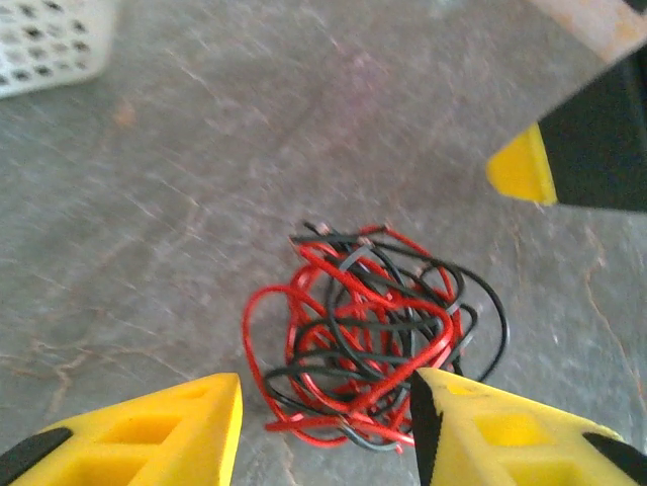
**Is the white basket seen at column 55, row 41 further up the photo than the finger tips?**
yes

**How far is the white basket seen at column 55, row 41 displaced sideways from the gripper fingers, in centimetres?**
13.7 centimetres left

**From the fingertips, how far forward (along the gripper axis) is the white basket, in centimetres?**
about 15.4 centimetres

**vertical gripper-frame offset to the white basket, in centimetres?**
7.8 centimetres up

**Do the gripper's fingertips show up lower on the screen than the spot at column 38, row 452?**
no

